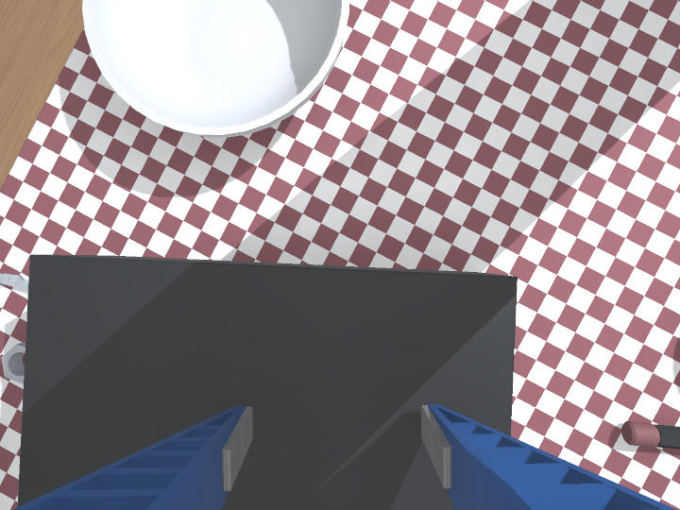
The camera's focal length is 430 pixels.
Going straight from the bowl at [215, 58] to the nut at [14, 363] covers 17.0 centimetres.
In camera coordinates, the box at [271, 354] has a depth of 15.1 centimetres.
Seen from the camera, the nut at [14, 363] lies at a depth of 20.2 centimetres.
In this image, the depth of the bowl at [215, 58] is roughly 20.0 centimetres.
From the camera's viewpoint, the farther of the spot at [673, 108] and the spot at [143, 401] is the spot at [673, 108].
